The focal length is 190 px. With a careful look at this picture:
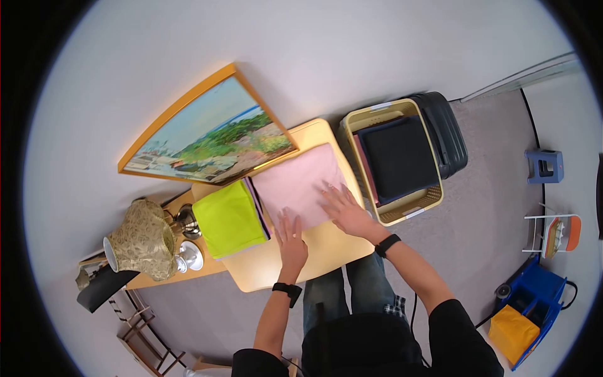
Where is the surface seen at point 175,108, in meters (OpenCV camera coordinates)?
(-0.200, -0.124, 0.194)

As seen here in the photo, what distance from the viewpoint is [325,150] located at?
571 mm

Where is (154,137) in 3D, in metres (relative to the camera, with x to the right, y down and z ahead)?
(-0.261, -0.095, 0.215)

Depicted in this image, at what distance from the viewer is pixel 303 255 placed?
544 millimetres

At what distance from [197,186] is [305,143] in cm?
44.2

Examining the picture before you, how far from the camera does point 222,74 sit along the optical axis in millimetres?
185

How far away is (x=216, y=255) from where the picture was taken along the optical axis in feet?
1.874

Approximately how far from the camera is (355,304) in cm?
60.0

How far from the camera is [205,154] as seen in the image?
36.4cm

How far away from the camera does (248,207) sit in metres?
0.542

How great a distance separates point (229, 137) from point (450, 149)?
2.322 feet

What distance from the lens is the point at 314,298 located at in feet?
2.019

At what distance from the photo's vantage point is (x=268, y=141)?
0.446 metres

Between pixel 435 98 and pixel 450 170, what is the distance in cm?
28.8

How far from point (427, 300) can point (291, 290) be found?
0.332 metres

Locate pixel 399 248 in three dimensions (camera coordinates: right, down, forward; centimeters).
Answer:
(18.0, 11.5, 39.0)

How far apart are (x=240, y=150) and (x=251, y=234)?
249 mm

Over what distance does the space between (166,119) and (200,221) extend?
1.447ft
